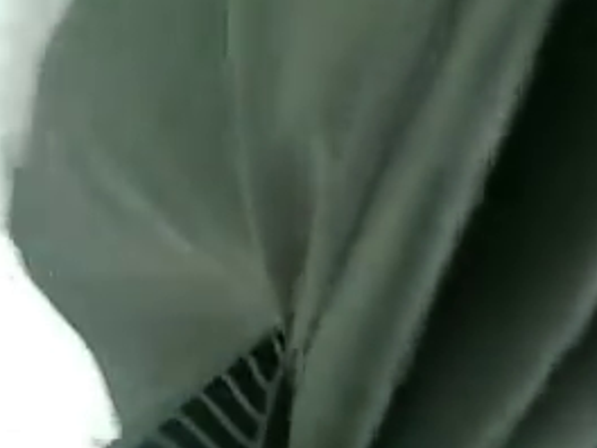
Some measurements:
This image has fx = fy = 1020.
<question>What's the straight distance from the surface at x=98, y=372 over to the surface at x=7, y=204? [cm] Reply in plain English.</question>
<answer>Looks like 4.6 cm.</answer>
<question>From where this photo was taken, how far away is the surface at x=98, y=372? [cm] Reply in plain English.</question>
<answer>That's 26.3 cm.</answer>
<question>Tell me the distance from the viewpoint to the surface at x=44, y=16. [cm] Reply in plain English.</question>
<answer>25.0 cm.</answer>
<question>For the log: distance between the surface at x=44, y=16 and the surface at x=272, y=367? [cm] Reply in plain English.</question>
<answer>roughly 15.8 cm</answer>
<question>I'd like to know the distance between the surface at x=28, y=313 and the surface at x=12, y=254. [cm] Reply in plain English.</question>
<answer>About 1.5 cm apart.</answer>
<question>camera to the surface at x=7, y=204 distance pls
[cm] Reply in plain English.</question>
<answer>Somewhere near 25.6 cm.</answer>
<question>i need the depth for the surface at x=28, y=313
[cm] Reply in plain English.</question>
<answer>I'd estimate 26.1 cm.</answer>
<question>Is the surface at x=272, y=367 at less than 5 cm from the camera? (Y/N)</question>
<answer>N</answer>
